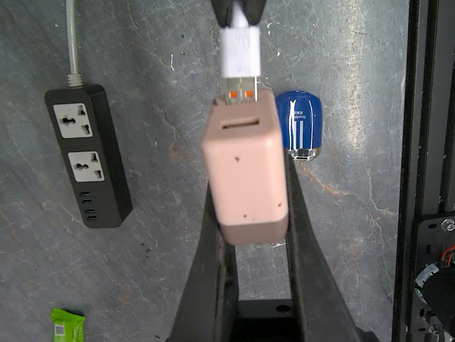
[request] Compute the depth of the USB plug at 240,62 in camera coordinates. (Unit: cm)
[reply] around 8.8 cm
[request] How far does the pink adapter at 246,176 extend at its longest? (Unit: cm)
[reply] around 4.9 cm
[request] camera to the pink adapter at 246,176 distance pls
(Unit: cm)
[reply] around 7.8 cm
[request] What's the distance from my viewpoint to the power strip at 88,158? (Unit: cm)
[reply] around 27.6 cm
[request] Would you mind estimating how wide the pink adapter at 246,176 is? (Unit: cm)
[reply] around 2.5 cm
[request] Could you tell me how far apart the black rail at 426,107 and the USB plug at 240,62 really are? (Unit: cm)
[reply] around 28.7 cm
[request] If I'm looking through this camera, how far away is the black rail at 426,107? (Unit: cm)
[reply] around 28.1 cm
